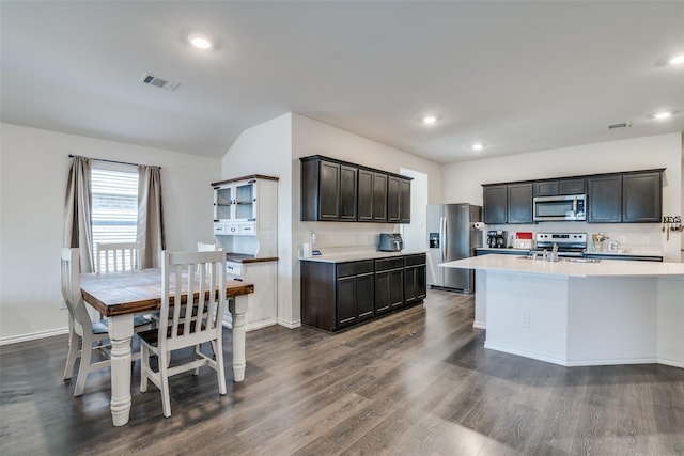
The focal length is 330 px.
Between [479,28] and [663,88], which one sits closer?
[479,28]

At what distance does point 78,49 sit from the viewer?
2.73 m

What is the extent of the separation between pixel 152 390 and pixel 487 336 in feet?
10.8

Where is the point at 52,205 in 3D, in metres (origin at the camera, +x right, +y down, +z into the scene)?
(-3.56, -0.28, 4.02)

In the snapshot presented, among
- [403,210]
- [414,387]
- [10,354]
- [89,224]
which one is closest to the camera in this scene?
[414,387]

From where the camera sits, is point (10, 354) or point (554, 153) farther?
point (554, 153)

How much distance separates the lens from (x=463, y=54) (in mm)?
2842

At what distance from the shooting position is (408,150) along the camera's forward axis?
20.4 feet

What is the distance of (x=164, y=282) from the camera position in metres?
2.24

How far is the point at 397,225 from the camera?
624 centimetres

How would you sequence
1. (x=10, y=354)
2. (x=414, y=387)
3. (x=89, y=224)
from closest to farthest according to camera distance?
(x=414, y=387) < (x=10, y=354) < (x=89, y=224)

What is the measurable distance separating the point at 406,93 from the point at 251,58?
1.70 meters

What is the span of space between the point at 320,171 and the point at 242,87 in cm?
132

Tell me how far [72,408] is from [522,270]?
3.92 m

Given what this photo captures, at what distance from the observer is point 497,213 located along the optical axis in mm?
6496

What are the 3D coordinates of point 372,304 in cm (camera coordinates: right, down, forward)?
(42, 107, 452)

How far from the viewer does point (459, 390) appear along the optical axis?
104 inches

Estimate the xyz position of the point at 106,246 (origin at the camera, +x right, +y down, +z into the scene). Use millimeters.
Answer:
(-2652, 204, 3670)

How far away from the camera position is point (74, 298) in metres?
2.55

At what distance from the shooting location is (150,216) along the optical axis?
4.73 metres

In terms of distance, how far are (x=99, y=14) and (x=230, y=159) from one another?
3102mm

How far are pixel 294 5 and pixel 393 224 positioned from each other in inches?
172
